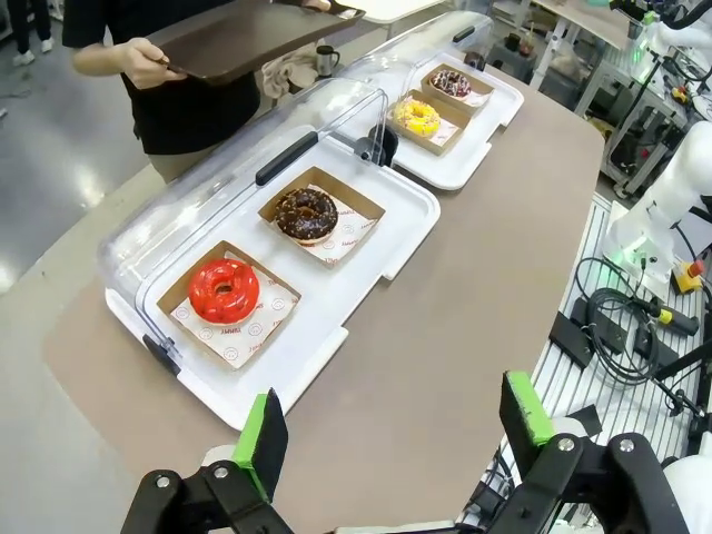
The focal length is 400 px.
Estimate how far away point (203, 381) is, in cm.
44.7
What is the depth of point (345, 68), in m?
0.574
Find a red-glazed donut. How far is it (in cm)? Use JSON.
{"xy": [224, 289], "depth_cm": 50.2}
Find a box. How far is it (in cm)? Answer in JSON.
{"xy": [359, 214], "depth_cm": 61.7}
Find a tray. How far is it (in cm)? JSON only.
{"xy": [295, 356], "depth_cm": 49.2}
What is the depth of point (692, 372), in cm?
70.9
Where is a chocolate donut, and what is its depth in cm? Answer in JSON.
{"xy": [307, 216], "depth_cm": 57.4}
